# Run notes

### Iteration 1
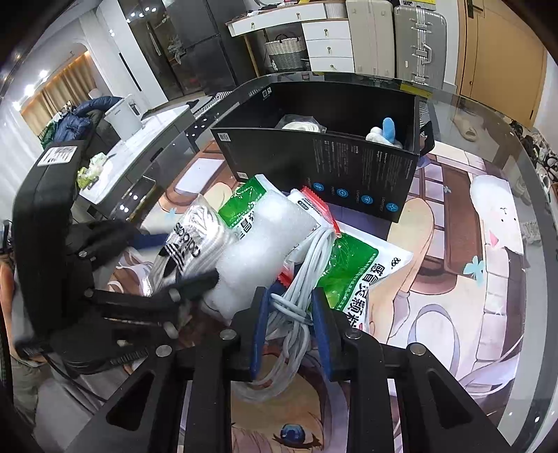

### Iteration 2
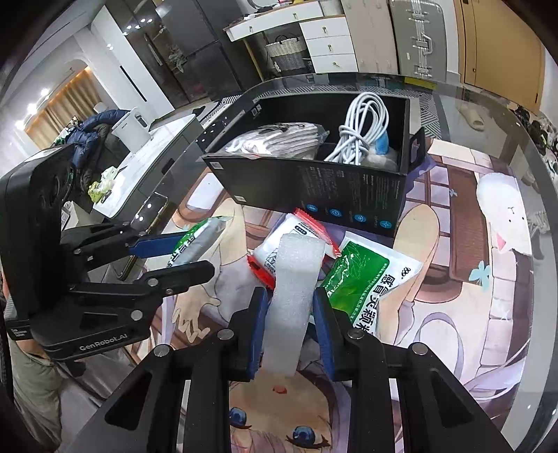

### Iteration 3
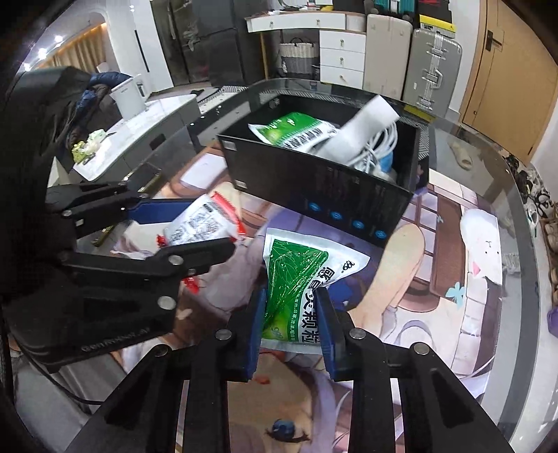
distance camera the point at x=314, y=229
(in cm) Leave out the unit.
20.1
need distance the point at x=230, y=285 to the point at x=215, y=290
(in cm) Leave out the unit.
1.4
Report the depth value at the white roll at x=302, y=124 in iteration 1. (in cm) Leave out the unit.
23.1
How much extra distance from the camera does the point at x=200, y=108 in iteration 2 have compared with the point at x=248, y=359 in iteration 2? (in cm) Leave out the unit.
185.1
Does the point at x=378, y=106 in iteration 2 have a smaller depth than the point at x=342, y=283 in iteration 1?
no
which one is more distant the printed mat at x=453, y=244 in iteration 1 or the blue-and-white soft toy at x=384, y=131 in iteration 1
blue-and-white soft toy
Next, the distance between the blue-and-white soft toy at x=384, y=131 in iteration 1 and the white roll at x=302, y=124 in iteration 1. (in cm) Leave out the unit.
9.9
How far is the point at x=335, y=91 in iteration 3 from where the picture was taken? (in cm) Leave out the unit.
45.5
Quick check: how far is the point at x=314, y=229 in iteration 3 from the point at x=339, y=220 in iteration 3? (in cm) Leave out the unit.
2.7
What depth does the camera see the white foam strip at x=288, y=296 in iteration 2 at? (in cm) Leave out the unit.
11.4
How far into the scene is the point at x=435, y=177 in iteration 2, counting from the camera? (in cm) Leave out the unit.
18.2
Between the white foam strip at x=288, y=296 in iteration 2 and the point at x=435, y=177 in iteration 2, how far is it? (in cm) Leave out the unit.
19.6
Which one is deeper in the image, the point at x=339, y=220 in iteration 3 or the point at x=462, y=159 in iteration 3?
point at x=462, y=159 in iteration 3
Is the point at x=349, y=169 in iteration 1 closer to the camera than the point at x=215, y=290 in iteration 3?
yes
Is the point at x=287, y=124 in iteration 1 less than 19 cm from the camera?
no
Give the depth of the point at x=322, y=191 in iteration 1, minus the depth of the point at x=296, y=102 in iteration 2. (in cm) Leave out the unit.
-3.0
